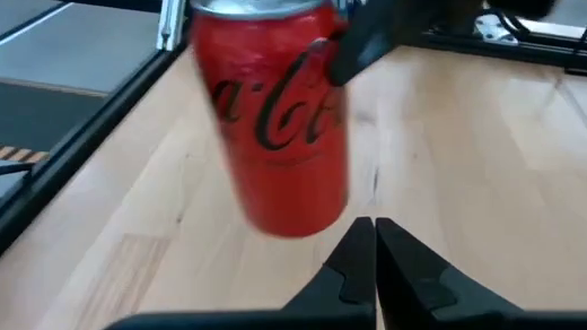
- Before approaching the red cola can @ x=266, y=22, how far must I move horizontally and vertically to be lined up, in mm? No need to be exact.
- Shift 34 mm left and 60 mm up.
- Along the approach axis only, how far from the fingertips to the red cola can @ x=266, y=22, in mm? No need to be exact.
- Close to 37 mm.
